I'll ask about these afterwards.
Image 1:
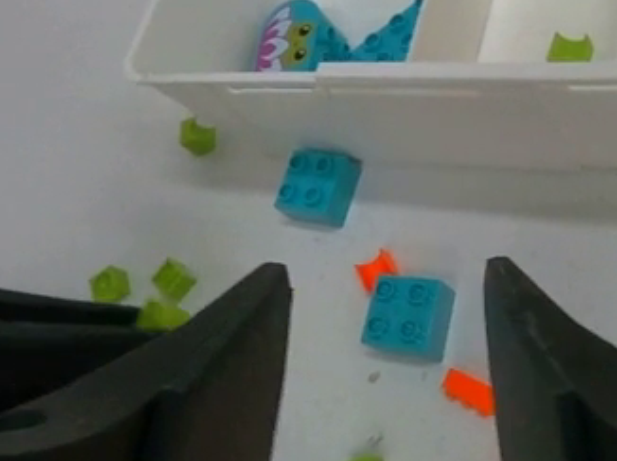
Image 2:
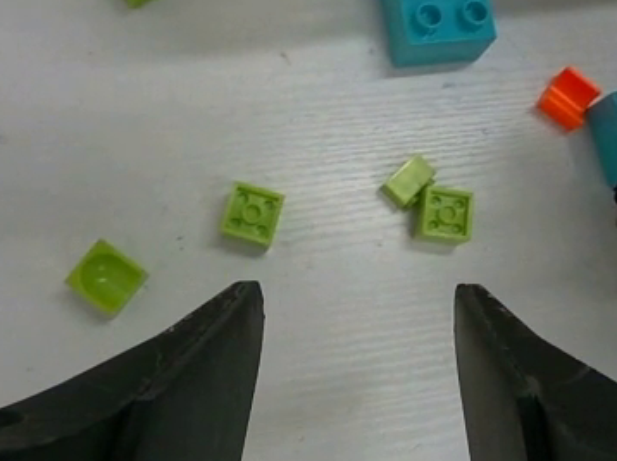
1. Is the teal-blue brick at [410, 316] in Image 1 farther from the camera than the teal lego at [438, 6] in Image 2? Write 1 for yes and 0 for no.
1
